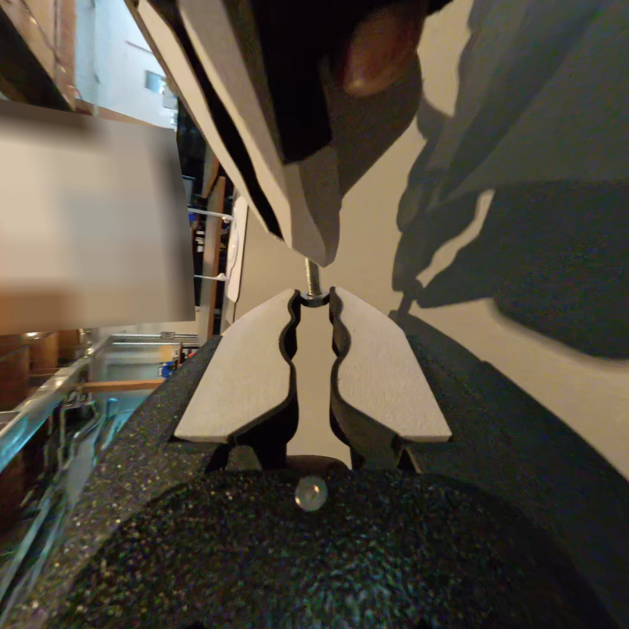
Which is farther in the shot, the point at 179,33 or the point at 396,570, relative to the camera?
the point at 179,33

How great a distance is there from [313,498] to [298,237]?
74 millimetres

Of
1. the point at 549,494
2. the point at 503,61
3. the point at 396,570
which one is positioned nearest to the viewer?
the point at 396,570

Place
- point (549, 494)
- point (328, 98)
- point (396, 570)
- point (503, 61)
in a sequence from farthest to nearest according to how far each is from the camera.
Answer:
1. point (503, 61)
2. point (549, 494)
3. point (328, 98)
4. point (396, 570)

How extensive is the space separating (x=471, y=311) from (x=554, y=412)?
1.78 inches

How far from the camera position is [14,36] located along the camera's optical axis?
2.645 metres

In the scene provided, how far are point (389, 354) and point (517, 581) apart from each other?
0.056 meters

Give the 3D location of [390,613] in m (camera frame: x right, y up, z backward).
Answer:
(0.011, -0.042, -0.037)

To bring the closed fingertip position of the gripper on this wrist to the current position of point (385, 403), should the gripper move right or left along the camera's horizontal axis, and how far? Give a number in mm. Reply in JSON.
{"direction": "right", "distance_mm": 19}

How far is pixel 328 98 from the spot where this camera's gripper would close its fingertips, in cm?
9.0

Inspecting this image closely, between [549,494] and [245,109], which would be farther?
[549,494]

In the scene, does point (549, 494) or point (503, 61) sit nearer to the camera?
point (549, 494)

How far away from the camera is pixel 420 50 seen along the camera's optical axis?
15.1 centimetres

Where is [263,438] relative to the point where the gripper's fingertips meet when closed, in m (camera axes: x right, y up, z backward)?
(-0.013, -0.042, 0.076)

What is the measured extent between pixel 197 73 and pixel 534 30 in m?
0.126

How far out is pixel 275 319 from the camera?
10.4 cm

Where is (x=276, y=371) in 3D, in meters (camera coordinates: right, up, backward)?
(-0.011, -0.018, -0.081)

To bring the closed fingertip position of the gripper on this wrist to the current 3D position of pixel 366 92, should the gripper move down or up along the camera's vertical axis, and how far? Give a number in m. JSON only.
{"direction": "up", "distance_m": 0.050}

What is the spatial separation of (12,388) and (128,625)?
6.456 m

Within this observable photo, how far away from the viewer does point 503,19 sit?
0.112 m

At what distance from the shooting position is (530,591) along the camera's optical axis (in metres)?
0.040

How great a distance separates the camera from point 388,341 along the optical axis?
9.4 centimetres

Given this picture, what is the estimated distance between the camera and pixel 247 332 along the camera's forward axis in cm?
9.8

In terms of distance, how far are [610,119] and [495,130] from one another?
0.038 meters

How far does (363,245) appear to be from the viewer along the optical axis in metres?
0.187

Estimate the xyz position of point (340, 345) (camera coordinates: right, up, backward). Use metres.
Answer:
(0.010, -0.012, -0.099)

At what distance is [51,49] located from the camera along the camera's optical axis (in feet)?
14.886
